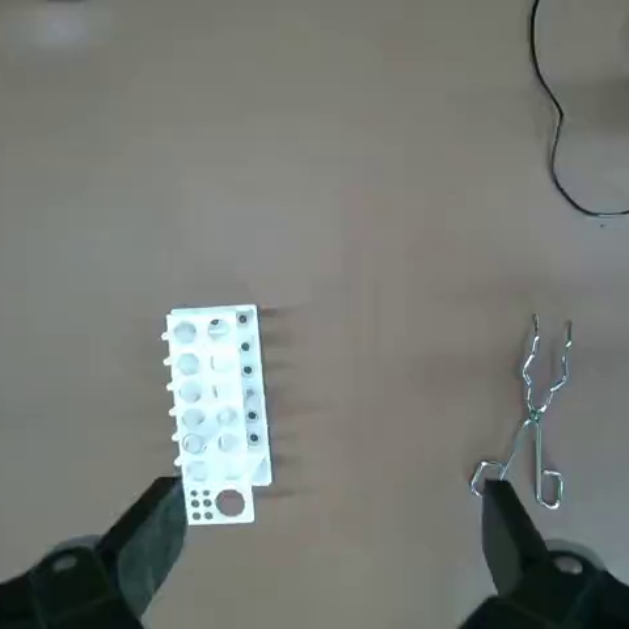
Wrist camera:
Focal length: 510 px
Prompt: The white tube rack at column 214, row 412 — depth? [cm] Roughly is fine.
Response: 52

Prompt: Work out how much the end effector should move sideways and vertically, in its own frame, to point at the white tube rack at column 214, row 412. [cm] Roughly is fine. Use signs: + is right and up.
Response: [-15, -9]

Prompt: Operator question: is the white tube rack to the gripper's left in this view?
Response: yes

